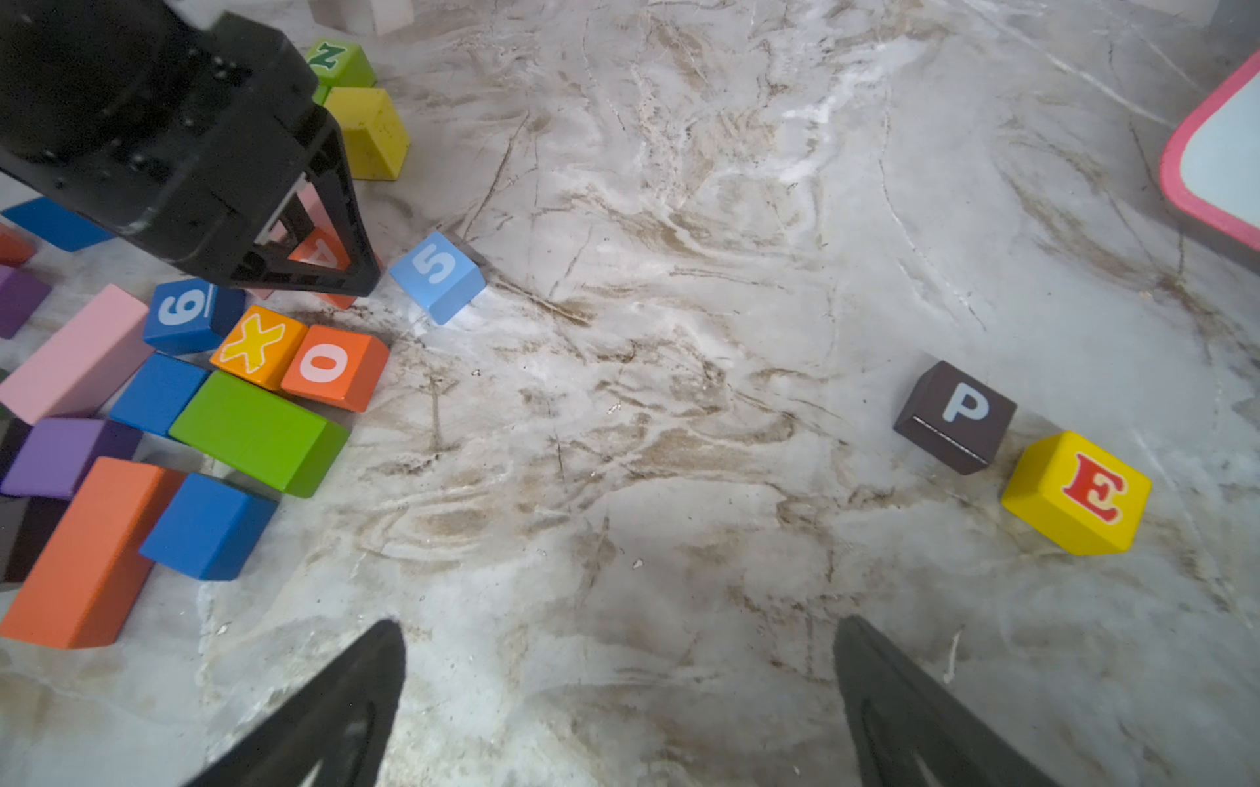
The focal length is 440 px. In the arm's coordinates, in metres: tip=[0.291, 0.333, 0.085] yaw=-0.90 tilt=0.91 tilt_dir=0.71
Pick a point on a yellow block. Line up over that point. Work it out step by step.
Yellow block: at (1073, 490)
Spot straight below the gripper: (633, 634)
Error right in the image ≈ 0.152 m
Error up in the image ≈ 0.043 m
Image right, in the arm's axes = (cos(yaw), sin(yaw)) = (cos(-0.90), sin(-0.90)) = (0.622, -0.783)
Image up, in the arm's axes = (-sin(yaw), cos(yaw)) = (0.783, 0.622)
Move = error right * image right + error up * image up = 0.152 * (0.622, -0.783) + 0.043 * (0.783, 0.622) = (0.128, -0.092) m
New position = tip + move = (0.291, 0.333) + (0.128, -0.092) = (0.419, 0.241) m
Distance to move = sqrt(0.128^2 + (-0.092)^2) = 0.158 m
Already lined up (within 0.02 m)? 0.158 >= 0.02, so no
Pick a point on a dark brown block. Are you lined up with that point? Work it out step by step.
Dark brown block: at (955, 416)
Spot straight below the gripper: (633, 634)
Error right in the image ≈ 0.123 m
Error up in the image ≈ 0.070 m
Image right, in the arm's axes = (cos(yaw), sin(yaw)) = (cos(-0.90), sin(-0.90)) = (0.622, -0.783)
Image up, in the arm's axes = (-sin(yaw), cos(yaw)) = (0.783, 0.622)
Move = error right * image right + error up * image up = 0.123 * (0.622, -0.783) + 0.070 * (0.783, 0.622) = (0.131, -0.053) m
New position = tip + move = (0.291, 0.333) + (0.131, -0.053) = (0.422, 0.280) m
Distance to move = sqrt(0.131^2 + (-0.053)^2) = 0.141 m
Lined up (within 0.02 m)? 0.141 >= 0.02, so no
